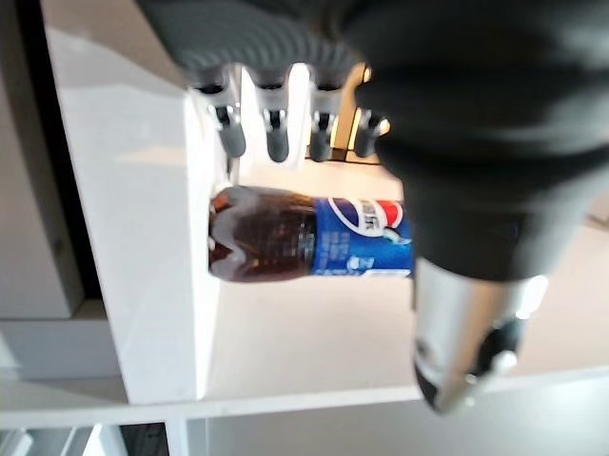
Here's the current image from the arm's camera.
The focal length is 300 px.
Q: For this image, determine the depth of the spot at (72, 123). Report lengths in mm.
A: It's about 104 mm away.
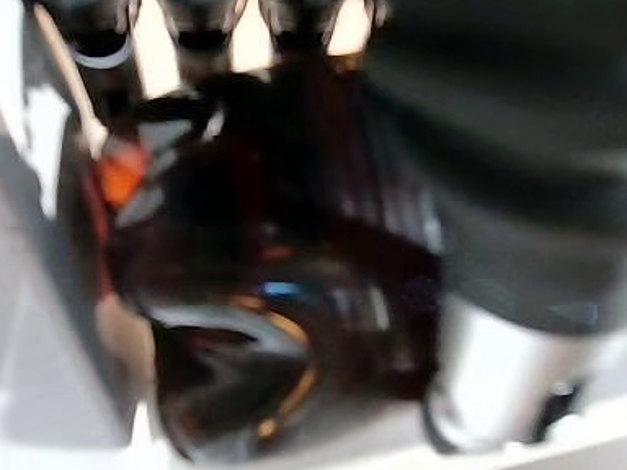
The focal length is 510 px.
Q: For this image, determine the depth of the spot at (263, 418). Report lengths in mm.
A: It's about 98 mm away.
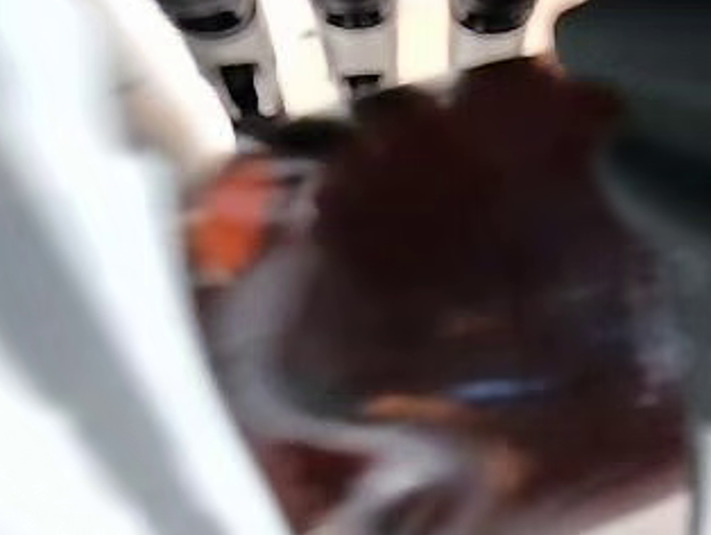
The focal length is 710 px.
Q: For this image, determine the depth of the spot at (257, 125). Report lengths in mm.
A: It's about 124 mm away.
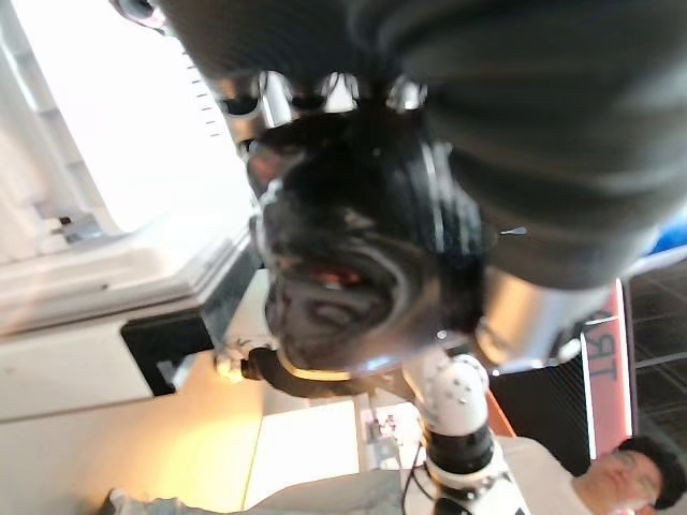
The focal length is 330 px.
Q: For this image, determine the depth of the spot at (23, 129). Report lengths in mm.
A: It's about 210 mm away.
